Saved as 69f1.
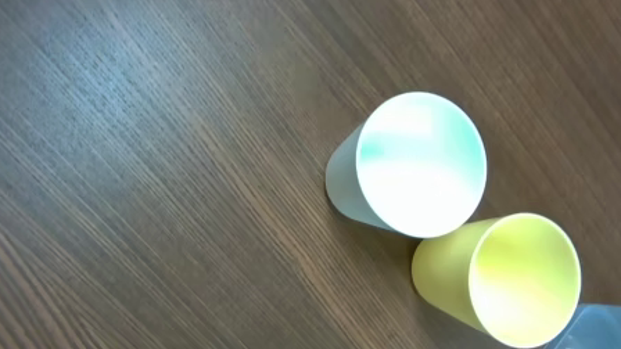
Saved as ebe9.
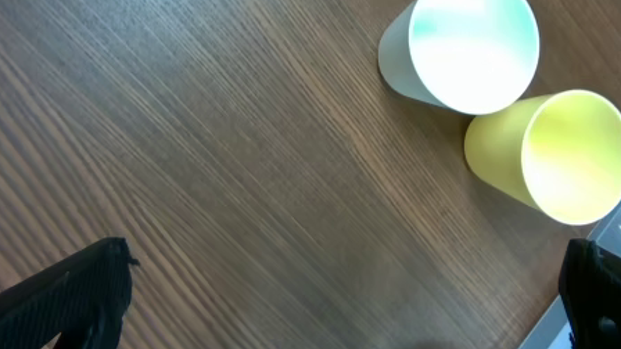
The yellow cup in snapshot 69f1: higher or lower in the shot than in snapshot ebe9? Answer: Lower
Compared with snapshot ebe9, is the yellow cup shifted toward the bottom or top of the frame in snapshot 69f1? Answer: Bottom
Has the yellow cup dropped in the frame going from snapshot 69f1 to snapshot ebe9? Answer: No
